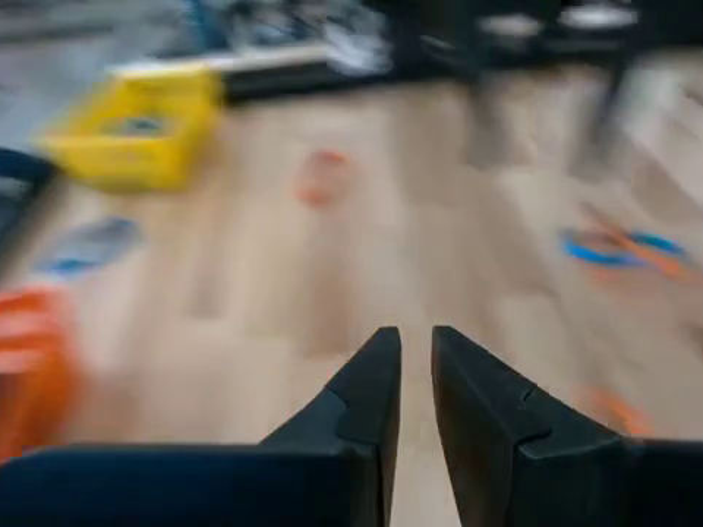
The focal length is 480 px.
1. What distance separates point [637, 186] from the camera? Measure in mm. Tell me briefly.
About 362 mm.
2. Looking at this photo, what's the depth of point [0, 70]? Measure in mm. Tell me briefly.
Somewhere near 3565 mm.
3. What's the distance from my viewpoint to point [254, 252]? Measure in mm. Tell me briefly.
Roughly 359 mm.
4. Give the 3D distance separating point [476, 359] and point [520, 78]. Measure in mm. Answer in a sentence.
I get 532 mm.
